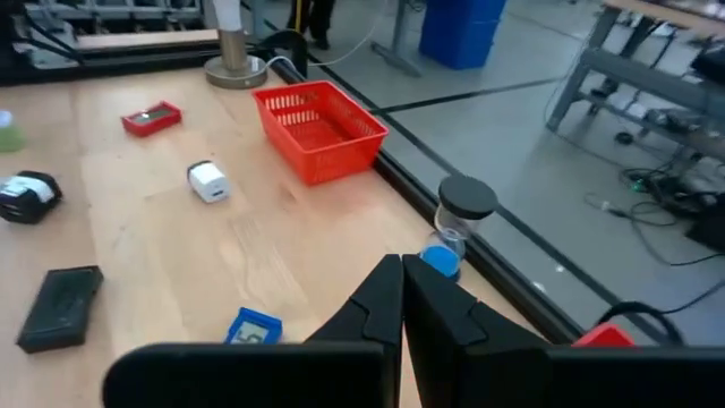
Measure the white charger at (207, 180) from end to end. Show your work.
Physical size ~ 4.6 cm
Edge pixels: (193, 164), (223, 199)
Apparent size = sqrt((223 - 193)**2 + (199 - 164)**2) = 46 px
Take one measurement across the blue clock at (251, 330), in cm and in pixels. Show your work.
Physical size ~ 3.7 cm
Edge pixels: (231, 324), (279, 339)
Apparent size = sqrt((279 - 231)**2 + (339 - 324)**2) = 50 px
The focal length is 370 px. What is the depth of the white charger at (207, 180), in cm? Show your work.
Distance from the camera = focal length * physical size / apparent size = 370 * 4.6 / 46 = 37.0 cm
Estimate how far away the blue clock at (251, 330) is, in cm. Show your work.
Distance from the camera = focal length * physical size / apparent size = 370 * 3.7 / 50 = 27.4 cm
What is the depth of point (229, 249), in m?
0.341
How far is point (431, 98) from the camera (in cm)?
257.2
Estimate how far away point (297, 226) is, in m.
0.374
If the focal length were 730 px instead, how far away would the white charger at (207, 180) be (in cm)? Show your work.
Distance from the camera = focal length * physical size / apparent size = 730 * 4.6 / 46 = 73.0 cm
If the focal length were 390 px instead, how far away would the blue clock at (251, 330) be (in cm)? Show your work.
Distance from the camera = focal length * physical size / apparent size = 390 * 3.7 / 50 = 28.9 cm
